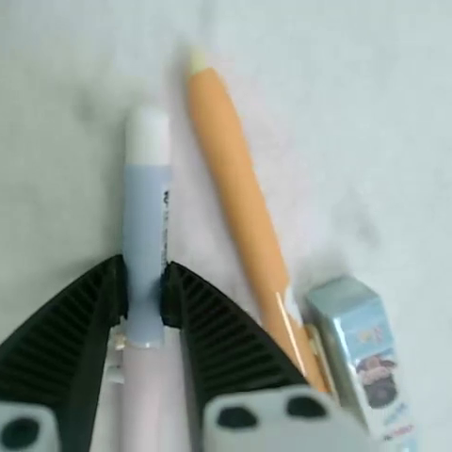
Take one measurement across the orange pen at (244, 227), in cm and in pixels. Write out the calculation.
Real span: about 1.2 cm
Endpoints: (230, 232), (270, 219)
Apparent span = sqrt((270 - 230)^2 + (232 - 219)^2) = 42 px
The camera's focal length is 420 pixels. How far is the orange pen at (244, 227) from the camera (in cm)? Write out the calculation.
Depth = focal length * real span / apparent span = 420 * 1.2 / 42 = 12.0 cm
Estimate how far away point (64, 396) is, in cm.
8.4
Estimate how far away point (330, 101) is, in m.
0.115
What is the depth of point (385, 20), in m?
0.110
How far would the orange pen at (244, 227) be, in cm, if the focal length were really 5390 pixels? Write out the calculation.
Depth = focal length * real span / apparent span = 5390 * 1.2 / 42 = 154.0 cm
